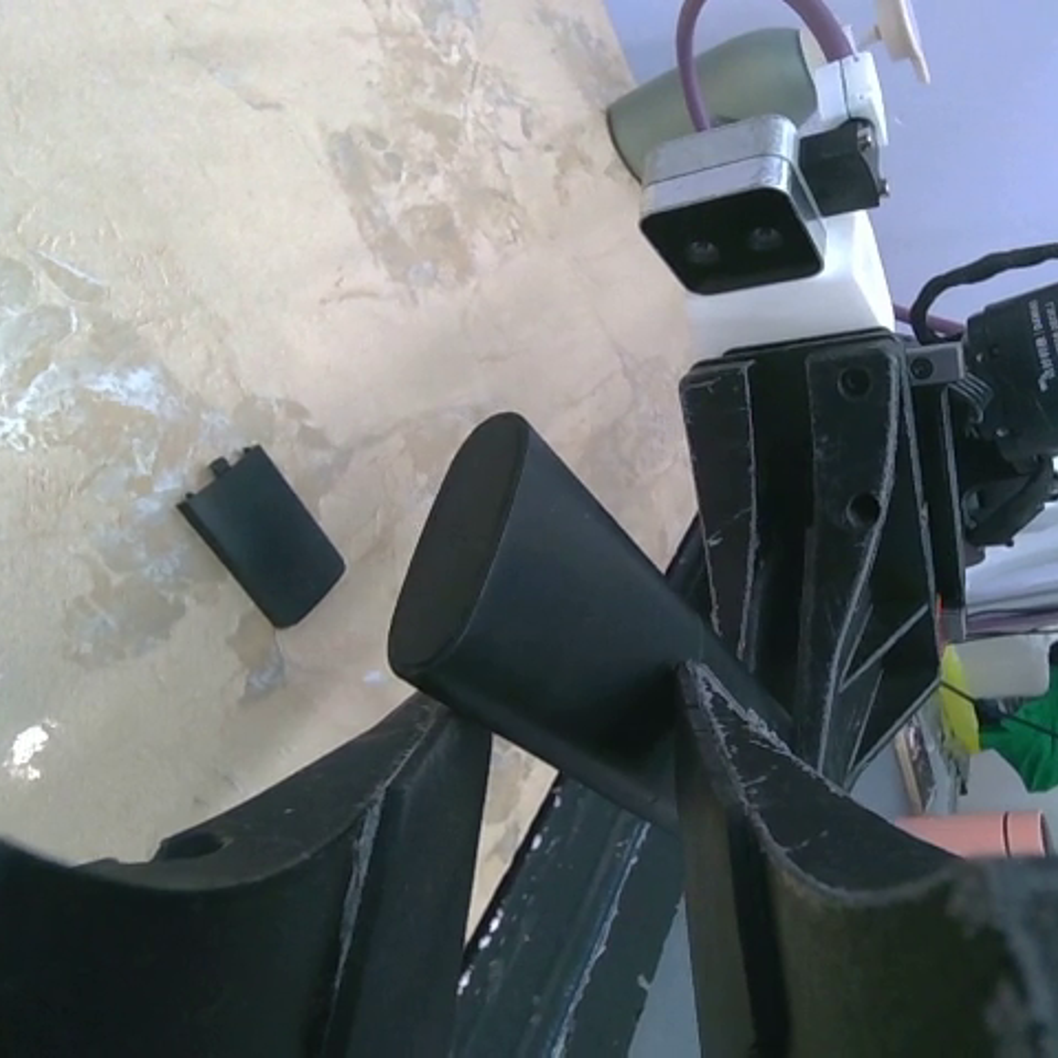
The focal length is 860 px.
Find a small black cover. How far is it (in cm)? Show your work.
Location: (247, 516)
Opposite edges: (210, 465), (318, 601)
Apparent size = sqrt((318 - 210)^2 + (601 - 465)^2) = 174 px
Actual size ≈ 5.9 cm
Distance = focal length * actual size / apparent size = 860 * 5.9 / 174 = 29.2 cm
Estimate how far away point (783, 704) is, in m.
0.22
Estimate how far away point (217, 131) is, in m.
0.32
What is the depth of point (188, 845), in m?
0.07
